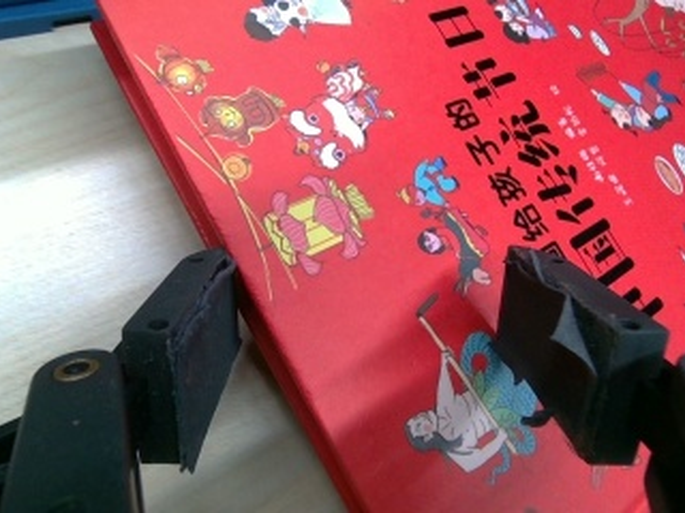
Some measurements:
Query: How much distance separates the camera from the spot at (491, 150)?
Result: 11.4 cm
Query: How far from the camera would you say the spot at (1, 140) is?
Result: 11.2 cm
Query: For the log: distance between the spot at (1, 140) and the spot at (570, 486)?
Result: 15.1 cm
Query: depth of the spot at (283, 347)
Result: 8.3 cm
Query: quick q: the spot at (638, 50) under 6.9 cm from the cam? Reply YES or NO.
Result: NO
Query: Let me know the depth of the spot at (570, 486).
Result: 9.2 cm
